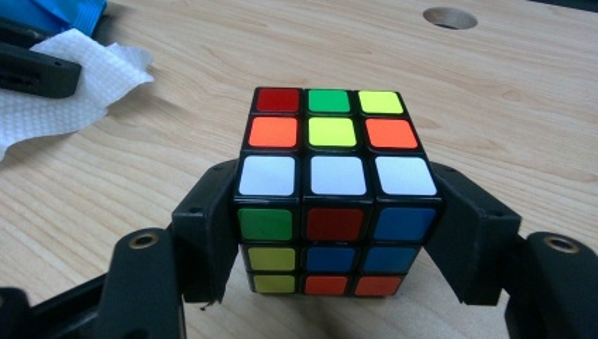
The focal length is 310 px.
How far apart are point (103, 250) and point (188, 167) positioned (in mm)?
55

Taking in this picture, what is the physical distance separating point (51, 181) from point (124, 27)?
176mm

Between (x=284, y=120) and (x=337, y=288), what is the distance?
0.07 m

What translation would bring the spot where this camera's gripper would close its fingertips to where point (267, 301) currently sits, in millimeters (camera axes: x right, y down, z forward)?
(-21, 43, 6)

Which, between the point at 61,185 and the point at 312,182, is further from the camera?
the point at 61,185

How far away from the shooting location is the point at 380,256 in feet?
0.29

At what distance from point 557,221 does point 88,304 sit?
0.18 metres

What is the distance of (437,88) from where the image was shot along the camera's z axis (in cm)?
21.3

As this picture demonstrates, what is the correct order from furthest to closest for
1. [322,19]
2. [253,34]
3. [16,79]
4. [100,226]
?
[322,19] > [253,34] > [16,79] > [100,226]

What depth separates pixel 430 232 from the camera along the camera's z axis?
0.277 feet

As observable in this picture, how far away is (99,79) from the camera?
0.18 meters

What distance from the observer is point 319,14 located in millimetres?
289

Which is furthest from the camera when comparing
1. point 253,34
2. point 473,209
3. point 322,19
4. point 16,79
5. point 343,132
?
point 322,19

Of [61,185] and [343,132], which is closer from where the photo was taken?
[343,132]

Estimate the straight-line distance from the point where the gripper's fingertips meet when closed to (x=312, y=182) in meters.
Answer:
0.04

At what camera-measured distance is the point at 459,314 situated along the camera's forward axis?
11.6 centimetres

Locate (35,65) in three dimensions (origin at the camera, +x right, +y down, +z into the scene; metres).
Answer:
(-0.137, -0.055, 0.159)

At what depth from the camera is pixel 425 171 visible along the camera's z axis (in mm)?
84

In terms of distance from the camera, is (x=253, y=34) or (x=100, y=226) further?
(x=253, y=34)

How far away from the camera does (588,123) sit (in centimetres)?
18.9

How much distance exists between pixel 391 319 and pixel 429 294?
0.02 metres

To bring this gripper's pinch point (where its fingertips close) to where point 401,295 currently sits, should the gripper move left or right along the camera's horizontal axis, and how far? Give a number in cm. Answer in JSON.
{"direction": "right", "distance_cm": 3.2}

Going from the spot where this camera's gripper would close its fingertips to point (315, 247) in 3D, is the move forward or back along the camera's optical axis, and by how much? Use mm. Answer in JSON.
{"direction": "back", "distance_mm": 26}

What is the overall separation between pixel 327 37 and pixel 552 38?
19.3 centimetres

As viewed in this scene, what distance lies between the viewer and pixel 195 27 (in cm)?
27.1

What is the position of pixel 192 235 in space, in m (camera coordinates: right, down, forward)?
(-0.023, 0.014, 0.068)

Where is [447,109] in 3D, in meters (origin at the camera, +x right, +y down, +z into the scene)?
(0.097, -0.039, 0.197)
